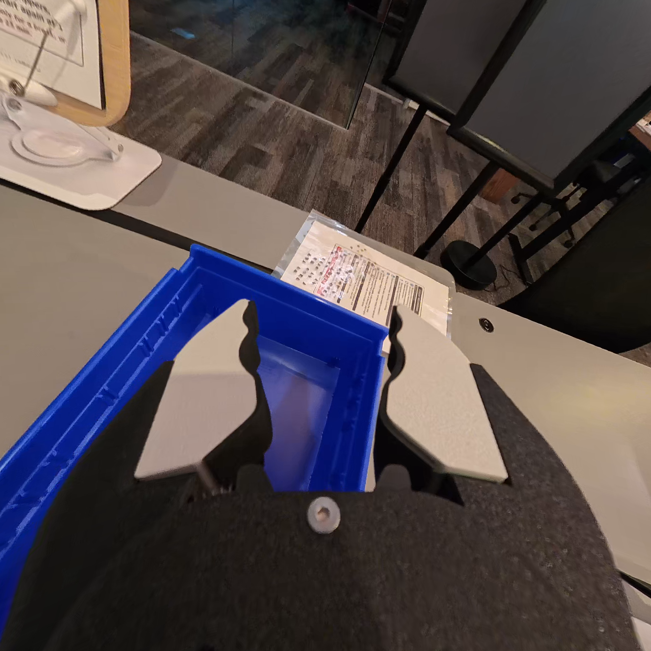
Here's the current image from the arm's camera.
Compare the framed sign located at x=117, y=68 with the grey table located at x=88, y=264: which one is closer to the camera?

The framed sign

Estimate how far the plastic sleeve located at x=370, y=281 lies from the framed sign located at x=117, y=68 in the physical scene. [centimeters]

Roughly 37.1 cm

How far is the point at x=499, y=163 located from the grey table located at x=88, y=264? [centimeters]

Roughly 69.7 cm

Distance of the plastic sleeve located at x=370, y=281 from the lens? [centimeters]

Roughly 45.9 cm

